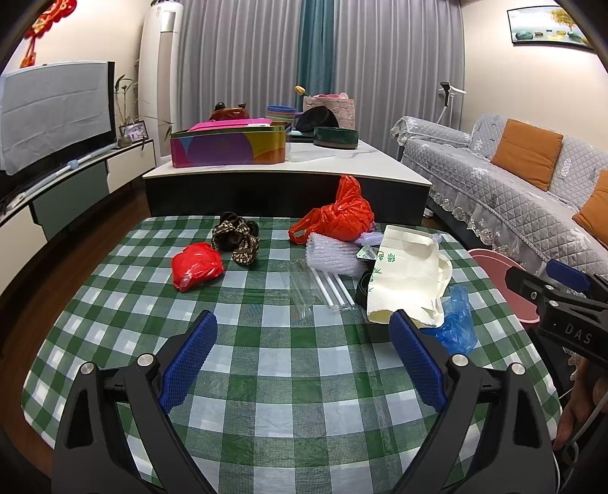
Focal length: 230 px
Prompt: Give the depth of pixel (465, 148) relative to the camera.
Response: about 150.7 centimetres

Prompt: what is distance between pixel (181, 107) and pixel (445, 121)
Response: about 262.8 centimetres

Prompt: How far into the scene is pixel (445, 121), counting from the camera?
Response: about 177.3 centimetres

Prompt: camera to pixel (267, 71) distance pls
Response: about 167.0 centimetres

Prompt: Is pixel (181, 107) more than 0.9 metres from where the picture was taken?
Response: yes

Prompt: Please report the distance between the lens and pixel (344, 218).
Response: about 32.4 centimetres

